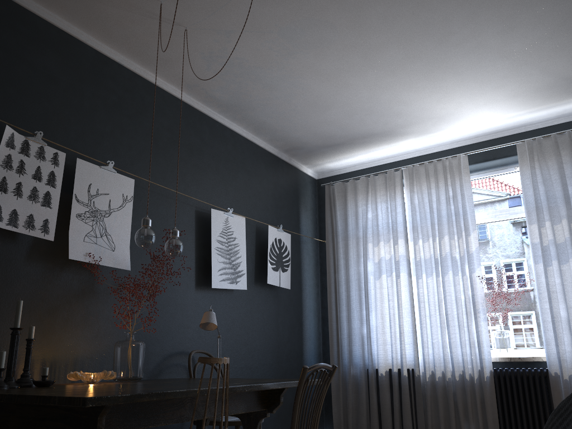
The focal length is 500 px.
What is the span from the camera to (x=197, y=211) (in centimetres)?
410

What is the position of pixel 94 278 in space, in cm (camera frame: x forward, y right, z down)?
(317, -123, 36)

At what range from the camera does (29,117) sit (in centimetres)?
297

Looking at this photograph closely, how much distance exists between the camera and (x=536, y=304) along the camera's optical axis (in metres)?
4.62

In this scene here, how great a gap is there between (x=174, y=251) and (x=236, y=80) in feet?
5.64

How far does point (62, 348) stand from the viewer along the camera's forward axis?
291 centimetres

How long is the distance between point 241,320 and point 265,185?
1420 mm

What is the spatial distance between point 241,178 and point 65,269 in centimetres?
206

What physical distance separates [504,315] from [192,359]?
9.14 ft

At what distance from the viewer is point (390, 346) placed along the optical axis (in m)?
4.93

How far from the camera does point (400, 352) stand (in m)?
4.87

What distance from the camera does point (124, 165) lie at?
11.5 ft

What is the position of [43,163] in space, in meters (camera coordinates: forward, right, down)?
(2.89, -1.41, -0.34)

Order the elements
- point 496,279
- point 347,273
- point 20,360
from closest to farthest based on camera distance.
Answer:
1. point 20,360
2. point 496,279
3. point 347,273

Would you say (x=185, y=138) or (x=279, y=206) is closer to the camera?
(x=185, y=138)

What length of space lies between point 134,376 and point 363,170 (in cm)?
362

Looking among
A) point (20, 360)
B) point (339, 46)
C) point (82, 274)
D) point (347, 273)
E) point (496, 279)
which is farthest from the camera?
point (347, 273)

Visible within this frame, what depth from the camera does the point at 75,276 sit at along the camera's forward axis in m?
3.06

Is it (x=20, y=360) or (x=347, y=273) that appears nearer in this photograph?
(x=20, y=360)

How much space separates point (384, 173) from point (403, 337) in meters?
1.73

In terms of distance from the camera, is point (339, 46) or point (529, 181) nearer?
point (339, 46)

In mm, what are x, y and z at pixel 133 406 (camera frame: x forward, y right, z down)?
(2069, -636, 768)

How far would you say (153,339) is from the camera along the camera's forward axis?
11.5ft
